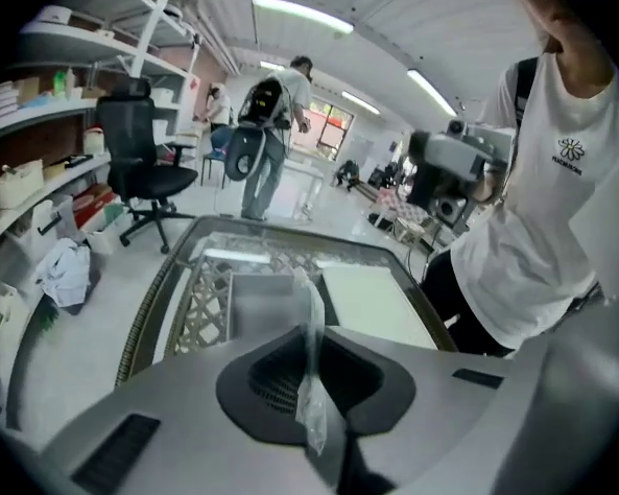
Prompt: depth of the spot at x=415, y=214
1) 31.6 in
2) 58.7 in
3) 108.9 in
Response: 3

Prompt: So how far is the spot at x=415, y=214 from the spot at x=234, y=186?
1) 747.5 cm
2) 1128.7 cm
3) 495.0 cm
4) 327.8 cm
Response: 4

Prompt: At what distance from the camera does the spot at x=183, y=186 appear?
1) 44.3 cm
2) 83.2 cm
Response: 2

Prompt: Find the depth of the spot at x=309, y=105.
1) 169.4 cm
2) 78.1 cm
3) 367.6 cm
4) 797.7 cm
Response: 3

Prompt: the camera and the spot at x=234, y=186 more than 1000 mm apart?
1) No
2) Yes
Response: 2

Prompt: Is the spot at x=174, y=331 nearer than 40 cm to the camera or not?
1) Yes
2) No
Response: 1

